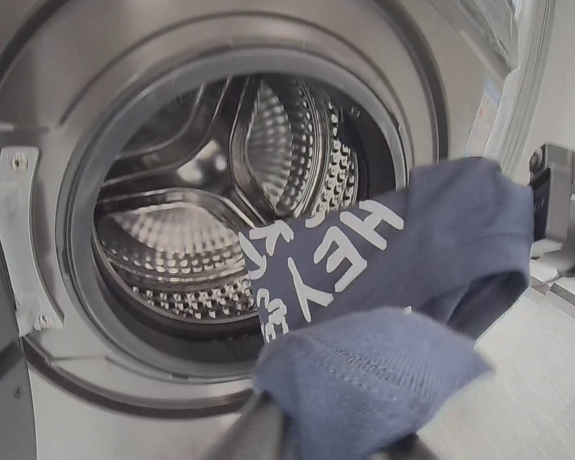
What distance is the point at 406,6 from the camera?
17.2cm

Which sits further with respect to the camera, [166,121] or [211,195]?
[211,195]

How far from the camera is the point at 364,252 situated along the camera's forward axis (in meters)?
0.16

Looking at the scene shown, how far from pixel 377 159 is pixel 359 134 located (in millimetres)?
32

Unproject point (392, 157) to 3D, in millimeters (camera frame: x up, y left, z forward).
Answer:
(71, -101, 246)

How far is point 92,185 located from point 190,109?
308mm

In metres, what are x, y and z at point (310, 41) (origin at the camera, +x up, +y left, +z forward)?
(0.132, -0.014, 0.166)

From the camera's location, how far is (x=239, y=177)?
0.49 meters

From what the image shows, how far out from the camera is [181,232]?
490 millimetres

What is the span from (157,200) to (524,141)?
2.48 meters

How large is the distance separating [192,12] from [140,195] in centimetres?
36.7

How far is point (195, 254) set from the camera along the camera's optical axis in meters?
0.52

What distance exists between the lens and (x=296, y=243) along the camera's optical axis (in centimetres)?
18.6

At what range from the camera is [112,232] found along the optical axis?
1.415 feet

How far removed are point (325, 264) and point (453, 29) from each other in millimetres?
264

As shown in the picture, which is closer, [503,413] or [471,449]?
[471,449]

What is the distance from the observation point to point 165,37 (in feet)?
0.42

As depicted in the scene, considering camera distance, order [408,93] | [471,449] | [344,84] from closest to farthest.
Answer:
[344,84], [408,93], [471,449]

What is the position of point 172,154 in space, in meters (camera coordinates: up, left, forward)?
(0.122, 0.188, 0.419)

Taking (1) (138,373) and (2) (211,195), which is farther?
(2) (211,195)

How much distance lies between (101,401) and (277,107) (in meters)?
0.50

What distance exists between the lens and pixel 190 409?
26.8 cm

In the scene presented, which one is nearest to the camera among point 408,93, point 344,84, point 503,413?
point 344,84
